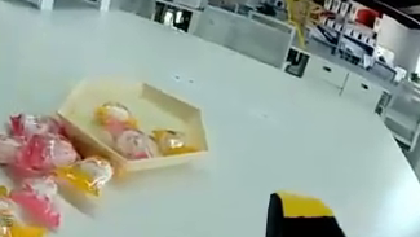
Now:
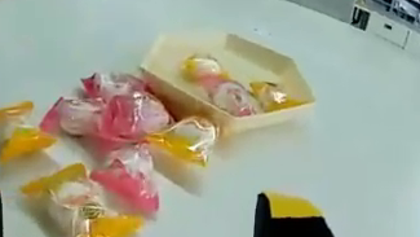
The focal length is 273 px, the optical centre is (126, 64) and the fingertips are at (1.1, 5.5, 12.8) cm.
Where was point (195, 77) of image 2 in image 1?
[104, 122]
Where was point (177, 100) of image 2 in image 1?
[85, 142]
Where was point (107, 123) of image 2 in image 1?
[25, 157]
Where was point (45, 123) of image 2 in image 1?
out of view
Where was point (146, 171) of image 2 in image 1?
[51, 196]
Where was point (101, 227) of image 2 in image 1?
[14, 233]
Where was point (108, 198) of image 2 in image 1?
[21, 213]
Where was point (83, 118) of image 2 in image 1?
[7, 151]
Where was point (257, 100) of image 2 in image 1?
[157, 145]
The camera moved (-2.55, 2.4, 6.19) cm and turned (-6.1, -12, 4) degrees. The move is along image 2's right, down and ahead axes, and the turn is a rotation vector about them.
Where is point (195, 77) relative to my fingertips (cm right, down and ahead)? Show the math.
Same point in image 1: (104, 122)
Lens distortion: small
Corrected for the turn = (104, 122) rotated by (6.1, 12, -4) degrees = (164, 92)
Disparity in x = 164 - 195 = -31 px
Pixels from centre = 164 - 126 = 38 px
Depth = (focal length · move right - pixels from centre · move ahead) / disparity = (273 · (-2.55) - 38 · 6.19) / (-31) = (-696.15 - 235.22) / (-31) = -931.37 / (-31) = 30.0 cm
Right of the camera ≈ 7.8 cm
Down from the camera ≈ 1.4 cm
From the fingertips = (right, down, depth) - fingertips = (7.8, 1.4, 30.0) - (1.1, 5.5, 12.8) = (6.7, -4.1, 17.2) cm
Would the fingertips close on that exact spot? no
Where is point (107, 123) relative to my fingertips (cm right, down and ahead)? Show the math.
Same point in image 1: (25, 157)
Lens distortion: too large to triangulate
Depth by eye ≈ 21.3 cm
Right of the camera = (x - centre x) · depth / focal length = (107 - 126) · 21.3 / 273 = -1.5 cm
Down from the camera = (y - centre y) · depth / focal length = (123 - 64) · 21.3 / 273 = 4.6 cm
From the fingertips = (right, down, depth) - fingertips = (-1.5, 4.6, 21.3) - (1.1, 5.5, 12.8) = (-2.6, -0.9, 8.5) cm
Would the fingertips close on that exact spot? no
